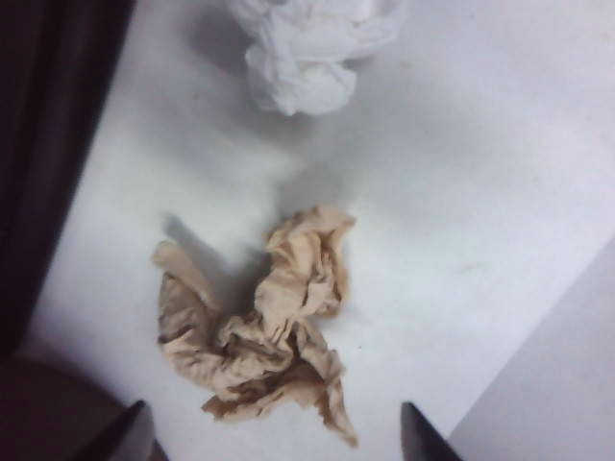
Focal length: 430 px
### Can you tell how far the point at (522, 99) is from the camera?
5.2 inches.

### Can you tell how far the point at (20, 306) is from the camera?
7.3 inches.

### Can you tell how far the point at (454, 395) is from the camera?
6.9 inches.

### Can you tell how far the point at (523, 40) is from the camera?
5.0 inches.

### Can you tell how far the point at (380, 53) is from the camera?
5.3 inches.

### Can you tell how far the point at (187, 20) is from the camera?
5.5 inches.

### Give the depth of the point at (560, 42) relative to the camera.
4.9 inches.

